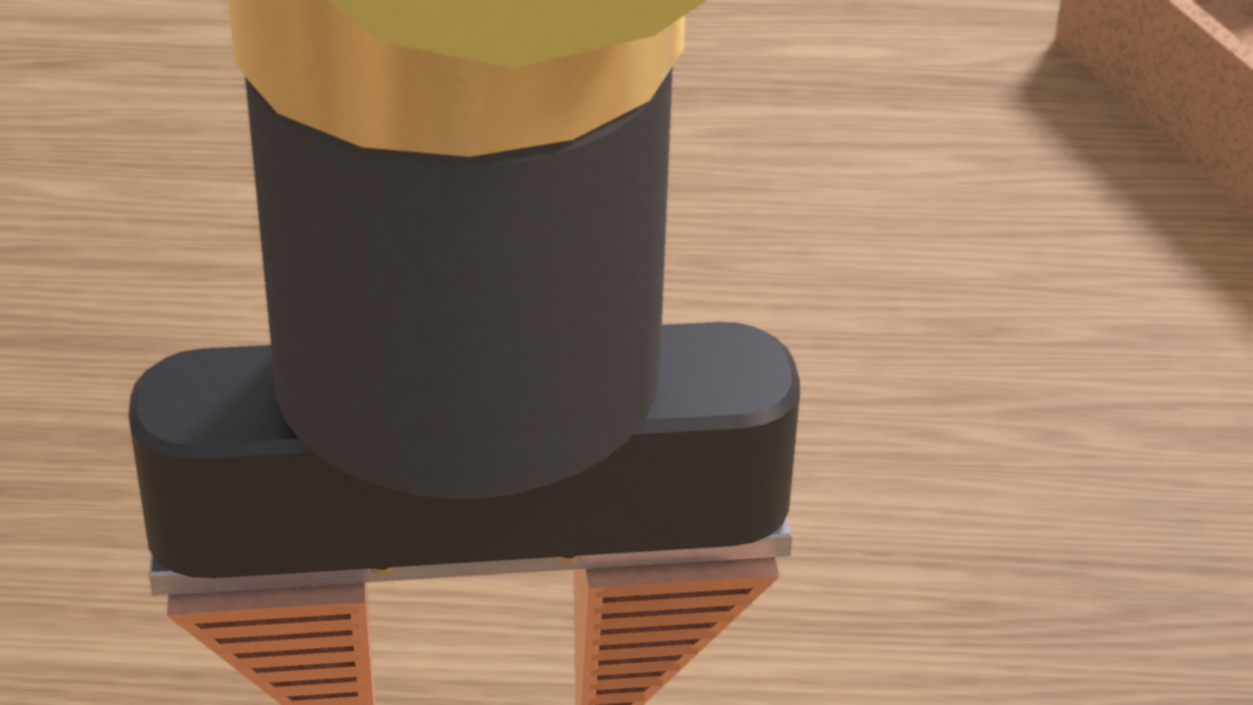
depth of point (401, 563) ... 0.405 m
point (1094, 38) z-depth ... 1.204 m
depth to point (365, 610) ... 0.411 m
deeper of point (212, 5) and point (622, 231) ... Point (212, 5)
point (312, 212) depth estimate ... 0.344 m
